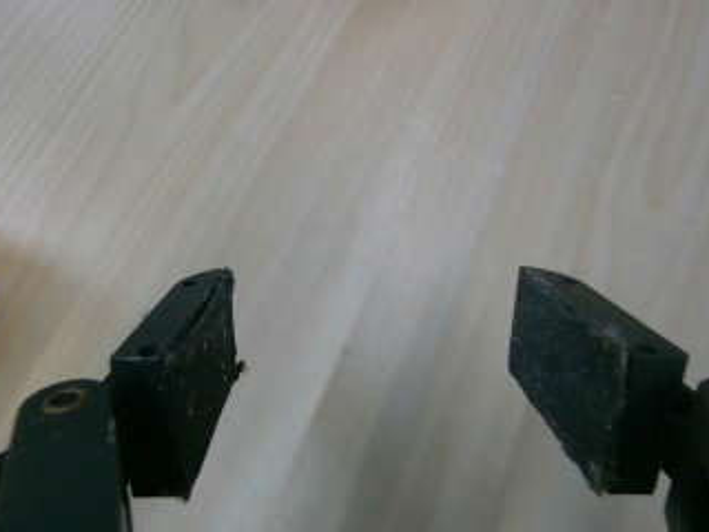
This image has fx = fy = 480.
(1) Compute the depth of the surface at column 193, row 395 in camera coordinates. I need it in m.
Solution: 0.076m
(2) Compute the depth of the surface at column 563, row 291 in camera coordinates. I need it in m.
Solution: 0.089m
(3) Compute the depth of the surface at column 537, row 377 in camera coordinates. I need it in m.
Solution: 0.093m
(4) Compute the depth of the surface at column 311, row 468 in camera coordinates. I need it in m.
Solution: 0.133m
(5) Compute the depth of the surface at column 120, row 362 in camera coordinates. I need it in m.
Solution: 0.067m
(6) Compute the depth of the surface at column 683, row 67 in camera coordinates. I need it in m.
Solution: 0.175m
